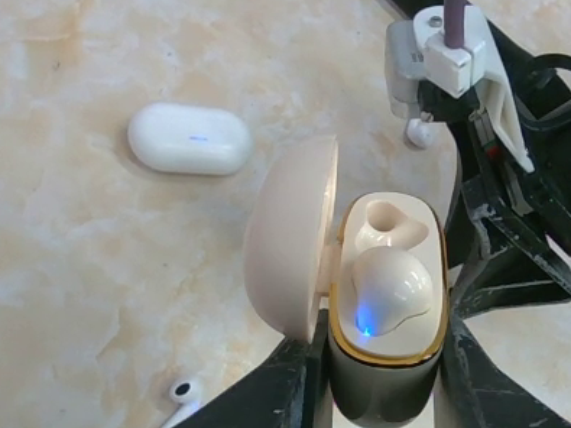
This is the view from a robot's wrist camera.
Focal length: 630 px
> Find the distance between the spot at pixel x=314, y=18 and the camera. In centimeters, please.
46.6 cm.
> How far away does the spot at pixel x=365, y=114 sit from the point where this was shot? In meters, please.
0.437 m.
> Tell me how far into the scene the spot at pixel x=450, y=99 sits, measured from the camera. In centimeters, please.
24.7 cm.
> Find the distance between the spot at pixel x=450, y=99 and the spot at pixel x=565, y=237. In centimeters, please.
9.7 cm.
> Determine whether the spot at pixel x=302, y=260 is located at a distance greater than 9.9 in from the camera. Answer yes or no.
No.
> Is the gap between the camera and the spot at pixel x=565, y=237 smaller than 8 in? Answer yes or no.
No.
